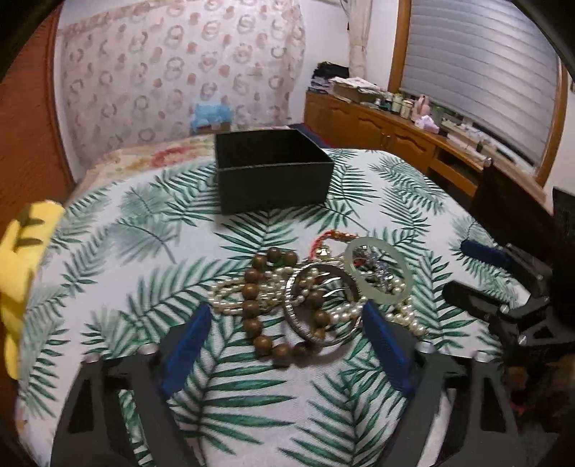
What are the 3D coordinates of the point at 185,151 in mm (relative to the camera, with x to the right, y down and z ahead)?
(-558, -512, 1045)

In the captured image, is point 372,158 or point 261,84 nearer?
point 372,158

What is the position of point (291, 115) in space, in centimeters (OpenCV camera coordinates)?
(4.5, -136.5, 204.6)

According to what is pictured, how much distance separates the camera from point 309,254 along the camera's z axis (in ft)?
0.680

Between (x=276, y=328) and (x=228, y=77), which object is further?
(x=228, y=77)

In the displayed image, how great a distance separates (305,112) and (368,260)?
236.0cm

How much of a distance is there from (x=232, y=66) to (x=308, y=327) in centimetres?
218.5

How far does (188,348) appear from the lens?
7.7cm

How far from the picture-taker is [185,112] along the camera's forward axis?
159.3 cm

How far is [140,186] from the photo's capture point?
0.270m

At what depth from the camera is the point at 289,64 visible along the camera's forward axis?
1.607m

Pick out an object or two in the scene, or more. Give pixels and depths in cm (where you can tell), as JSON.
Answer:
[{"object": "brown wooden bead bracelet", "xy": [251, 309]}, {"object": "silver bangle", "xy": [292, 314]}, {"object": "open black box", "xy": [273, 187], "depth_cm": 22.7}, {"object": "leaf-print tablecloth", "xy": [144, 234], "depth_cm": 20.7}, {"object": "red cord", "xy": [334, 237]}]

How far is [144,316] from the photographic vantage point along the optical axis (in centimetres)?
14.4

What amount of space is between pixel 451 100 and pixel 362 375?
194.0cm

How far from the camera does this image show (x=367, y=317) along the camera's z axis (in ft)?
0.339

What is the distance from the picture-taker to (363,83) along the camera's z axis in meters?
1.420

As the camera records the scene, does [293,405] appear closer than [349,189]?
Yes

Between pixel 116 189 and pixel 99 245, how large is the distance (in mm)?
128
